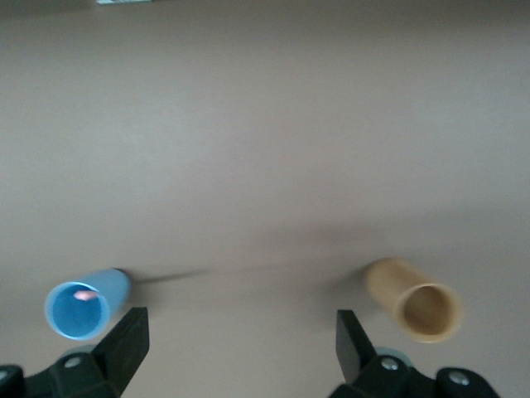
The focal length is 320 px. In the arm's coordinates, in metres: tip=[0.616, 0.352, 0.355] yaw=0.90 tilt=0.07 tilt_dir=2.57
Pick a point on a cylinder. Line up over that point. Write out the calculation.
Cylinder: at (424, 306)
Going straight down, the gripper lands at: (260, 226)
Error right in the image ≈ 0.229 m
Error up in the image ≈ -0.105 m
Image right, in the arm's axes = (cos(yaw), sin(yaw)) = (cos(0.90), sin(0.90)) = (0.622, 0.783)
Image up, in the arm's axes = (-sin(yaw), cos(yaw)) = (-0.783, 0.622)
Move = error right × image right + error up × image up = 0.229 × (0.622, 0.783) + (-0.105) × (-0.783, 0.622) = (0.225, 0.114) m
Goal = tip + move = (0.616, 0.352) + (0.225, 0.114) = (0.841, 0.466) m
Length of the move = √(0.225² + 0.114²) = 0.252 m
Lined up before the move (within 0.02 m)? 0.252 ≥ 0.02, so no
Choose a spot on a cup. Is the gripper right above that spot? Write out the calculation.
Cup: at (76, 318)
Going straight down, the gripper lands at: (260, 226)
Error right in the image ≈ -0.264 m
Error up in the image ≈ -0.120 m
Image right, in the arm's axes = (cos(yaw), sin(yaw)) = (cos(0.90), sin(0.90)) = (0.622, 0.783)
Image up, in the arm's axes = (-sin(yaw), cos(yaw)) = (-0.783, 0.622)
Move = error right × image right + error up × image up = -0.264 × (0.622, 0.783) + (-0.120) × (-0.783, 0.622) = (-0.070, -0.281) m
Goal = tip + move = (0.616, 0.352) + (-0.070, -0.281) = (0.546, 0.071) m
Length of the move = √((-0.070)² + (-0.281)²) = 0.290 m
Lined up (within 0.02 m)? 0.290 ≥ 0.02, so no
